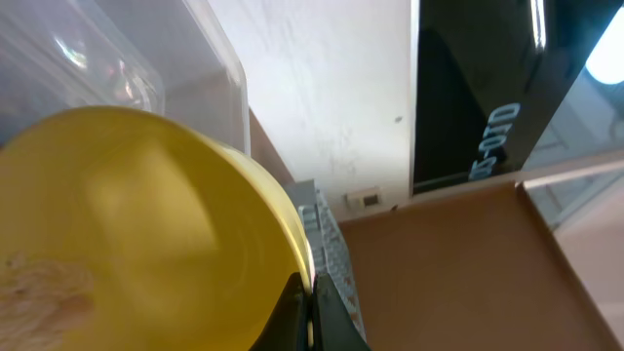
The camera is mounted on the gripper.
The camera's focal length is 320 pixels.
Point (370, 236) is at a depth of 1.259 metres.
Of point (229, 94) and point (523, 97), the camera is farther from point (523, 97).
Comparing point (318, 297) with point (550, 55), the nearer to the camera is point (318, 297).
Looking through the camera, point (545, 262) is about 1.060 metres away.
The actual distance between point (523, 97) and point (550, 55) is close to 0.137 metres.
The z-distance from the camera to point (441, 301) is 1.067 metres.
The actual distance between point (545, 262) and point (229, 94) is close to 1.202 metres.
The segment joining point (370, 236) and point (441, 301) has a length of 0.337 metres.
